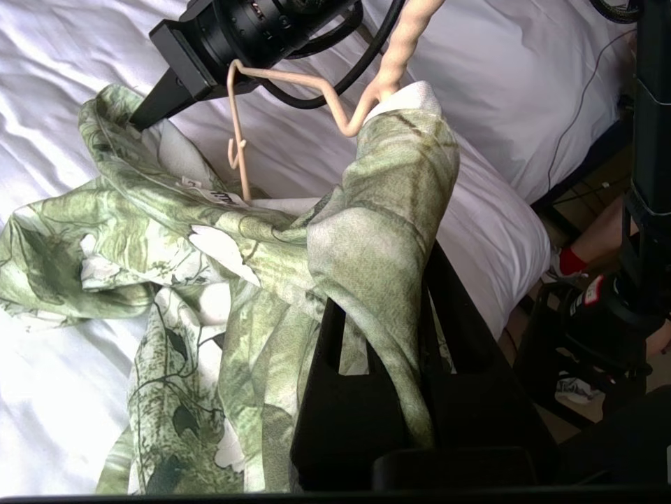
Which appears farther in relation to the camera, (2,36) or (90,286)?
(2,36)

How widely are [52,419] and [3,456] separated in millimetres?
30

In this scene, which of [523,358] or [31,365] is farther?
[523,358]

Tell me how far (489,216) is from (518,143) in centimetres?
64.2

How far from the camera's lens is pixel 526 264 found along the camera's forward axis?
2.145ft

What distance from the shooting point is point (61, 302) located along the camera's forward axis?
30.3 cm

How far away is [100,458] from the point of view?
0.968 feet

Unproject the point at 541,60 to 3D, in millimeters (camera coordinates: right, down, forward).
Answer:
(509, -474, 1109)

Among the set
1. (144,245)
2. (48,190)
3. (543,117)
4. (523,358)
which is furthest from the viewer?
(543,117)

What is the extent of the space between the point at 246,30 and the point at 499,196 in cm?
48.9

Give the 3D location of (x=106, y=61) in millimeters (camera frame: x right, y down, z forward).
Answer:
(-244, -202, 484)

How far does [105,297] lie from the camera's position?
0.318m

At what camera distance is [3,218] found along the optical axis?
0.360 metres

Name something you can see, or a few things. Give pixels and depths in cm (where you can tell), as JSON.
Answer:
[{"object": "red sock", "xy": [569, 261], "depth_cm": 145.8}, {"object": "hanger", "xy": [395, 59]}, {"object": "shirt", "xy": [177, 231]}]

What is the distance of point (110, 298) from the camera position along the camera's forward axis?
32.1 centimetres

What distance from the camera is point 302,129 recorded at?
558mm

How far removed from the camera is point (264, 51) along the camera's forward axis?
11.50 inches

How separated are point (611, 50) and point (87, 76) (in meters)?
1.226
